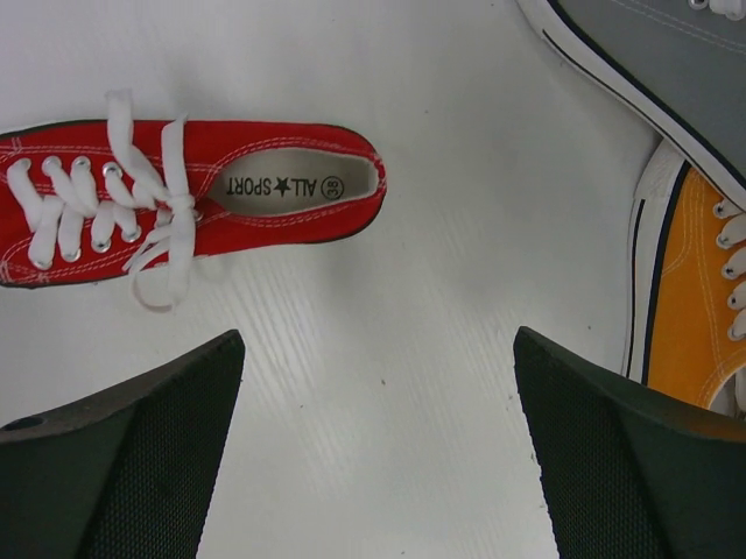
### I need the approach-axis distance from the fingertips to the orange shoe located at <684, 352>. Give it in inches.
1.9 in

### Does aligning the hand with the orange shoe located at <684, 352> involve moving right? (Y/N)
Y

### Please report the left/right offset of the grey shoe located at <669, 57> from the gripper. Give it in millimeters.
141 mm to the right

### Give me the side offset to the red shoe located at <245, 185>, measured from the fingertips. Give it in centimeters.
7.4 cm to the left

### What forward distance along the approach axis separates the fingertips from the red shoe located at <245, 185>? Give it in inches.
4.9 in

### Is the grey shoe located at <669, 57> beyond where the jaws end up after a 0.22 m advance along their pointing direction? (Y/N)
N

